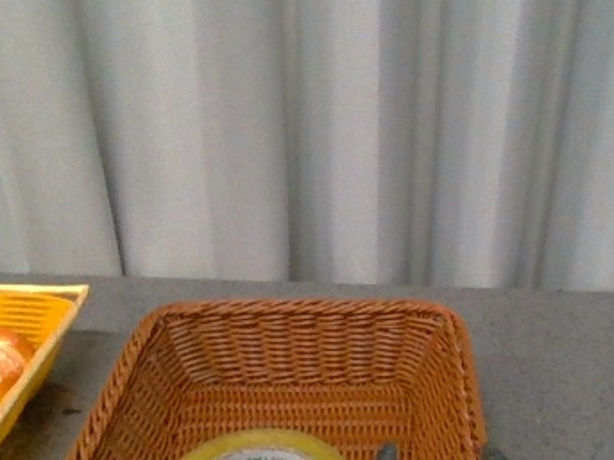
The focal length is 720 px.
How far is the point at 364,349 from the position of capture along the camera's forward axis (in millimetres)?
545

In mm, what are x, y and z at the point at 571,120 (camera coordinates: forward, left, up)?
(667, -250, 103)

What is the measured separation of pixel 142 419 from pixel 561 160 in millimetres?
456

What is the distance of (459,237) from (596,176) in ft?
0.470

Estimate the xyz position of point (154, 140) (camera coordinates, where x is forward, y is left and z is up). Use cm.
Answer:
(68.4, 14.0, 8.1)

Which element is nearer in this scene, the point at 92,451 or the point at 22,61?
the point at 92,451

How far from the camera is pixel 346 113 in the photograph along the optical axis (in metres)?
0.658

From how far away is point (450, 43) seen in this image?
25.55 inches

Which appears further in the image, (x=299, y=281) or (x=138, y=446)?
(x=299, y=281)

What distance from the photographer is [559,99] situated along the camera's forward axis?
2.175 ft

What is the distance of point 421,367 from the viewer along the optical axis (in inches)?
20.83

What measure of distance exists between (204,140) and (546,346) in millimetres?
357

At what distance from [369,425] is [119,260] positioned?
1.185ft

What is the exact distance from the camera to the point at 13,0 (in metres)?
0.620

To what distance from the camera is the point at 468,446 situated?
0.403 m

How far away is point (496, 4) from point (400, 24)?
0.272ft

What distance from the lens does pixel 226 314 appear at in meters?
0.549

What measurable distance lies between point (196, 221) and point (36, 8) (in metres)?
0.226

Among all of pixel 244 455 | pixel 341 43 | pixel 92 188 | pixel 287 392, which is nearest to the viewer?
pixel 244 455

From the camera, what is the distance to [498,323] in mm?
649

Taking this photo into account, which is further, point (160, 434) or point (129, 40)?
point (129, 40)

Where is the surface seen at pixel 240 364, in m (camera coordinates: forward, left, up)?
(0.553, 0.051, -0.105)

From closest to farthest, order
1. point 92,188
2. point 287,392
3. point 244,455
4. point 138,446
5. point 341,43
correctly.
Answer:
point 244,455
point 138,446
point 287,392
point 341,43
point 92,188
